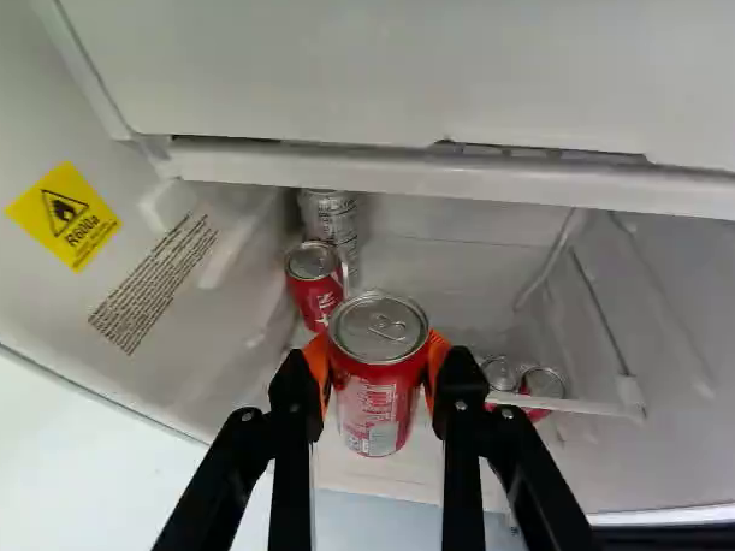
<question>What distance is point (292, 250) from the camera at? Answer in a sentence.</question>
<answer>In camera coordinates, point (292, 250) has a depth of 30.0 cm.</answer>
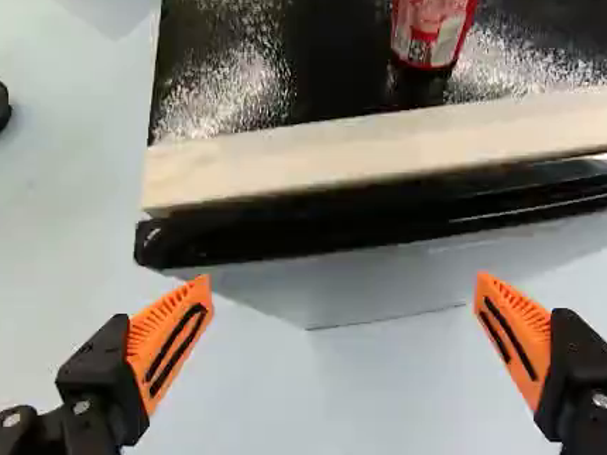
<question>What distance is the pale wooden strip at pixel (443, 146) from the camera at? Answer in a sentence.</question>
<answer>In camera coordinates, the pale wooden strip at pixel (443, 146) has a depth of 22.3 cm.</answer>
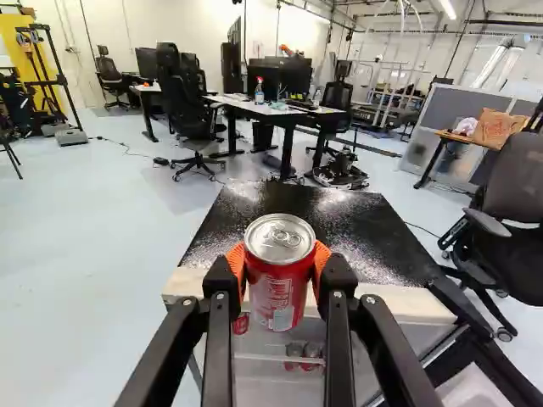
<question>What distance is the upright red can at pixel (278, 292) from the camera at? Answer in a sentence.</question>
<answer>In camera coordinates, the upright red can at pixel (278, 292) has a depth of 16.5 cm.</answer>
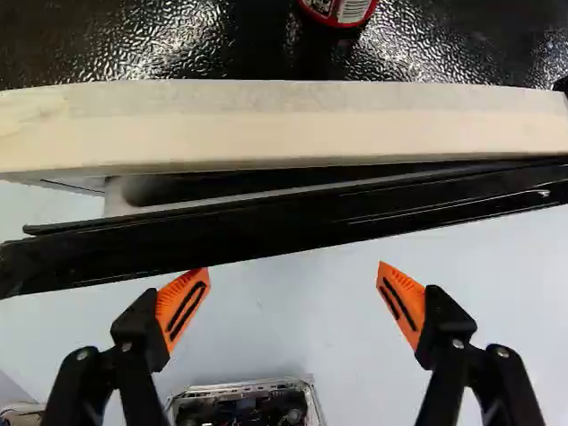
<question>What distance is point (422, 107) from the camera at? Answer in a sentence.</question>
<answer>In camera coordinates, point (422, 107) has a depth of 14.4 cm.</answer>
